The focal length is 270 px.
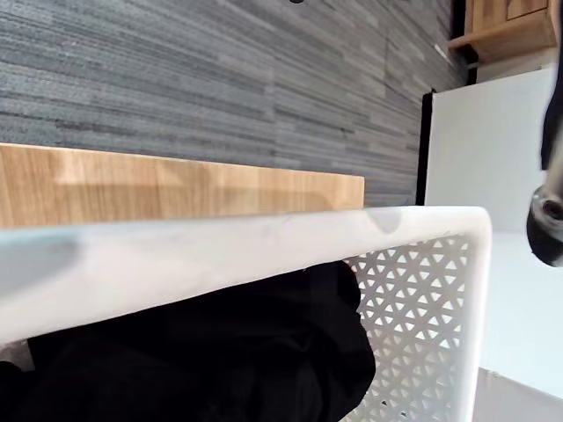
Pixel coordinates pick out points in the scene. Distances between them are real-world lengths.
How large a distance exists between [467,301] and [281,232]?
178 millimetres

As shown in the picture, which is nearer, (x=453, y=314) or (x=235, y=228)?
(x=235, y=228)

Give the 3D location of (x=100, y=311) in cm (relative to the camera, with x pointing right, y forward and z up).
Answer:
(-4.8, 6.7, -2.4)

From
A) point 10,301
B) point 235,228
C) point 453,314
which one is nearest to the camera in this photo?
point 10,301

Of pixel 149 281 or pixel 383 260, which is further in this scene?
pixel 383 260

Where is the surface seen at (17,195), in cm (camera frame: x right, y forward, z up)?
(-9.6, 9.3, 0.8)

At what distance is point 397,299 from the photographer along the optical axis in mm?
236

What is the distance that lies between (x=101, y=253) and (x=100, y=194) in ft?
0.182

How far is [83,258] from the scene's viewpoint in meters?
0.064

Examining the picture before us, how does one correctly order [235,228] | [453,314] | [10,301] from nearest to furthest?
[10,301] < [235,228] < [453,314]

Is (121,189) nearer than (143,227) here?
No

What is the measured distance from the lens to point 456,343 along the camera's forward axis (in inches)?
8.06

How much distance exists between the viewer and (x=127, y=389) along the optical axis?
100mm

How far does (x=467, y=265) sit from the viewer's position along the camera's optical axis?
0.644 ft

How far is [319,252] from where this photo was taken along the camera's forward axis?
0.358 ft

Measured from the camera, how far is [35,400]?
0.087 m

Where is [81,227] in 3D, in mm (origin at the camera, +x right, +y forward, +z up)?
(-51, 65, -2)

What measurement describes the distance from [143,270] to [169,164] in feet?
0.241

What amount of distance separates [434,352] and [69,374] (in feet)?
0.774

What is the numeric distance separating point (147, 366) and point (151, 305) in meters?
0.052

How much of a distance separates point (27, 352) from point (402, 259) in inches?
9.36

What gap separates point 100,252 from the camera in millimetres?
66

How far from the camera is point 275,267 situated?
0.095 meters
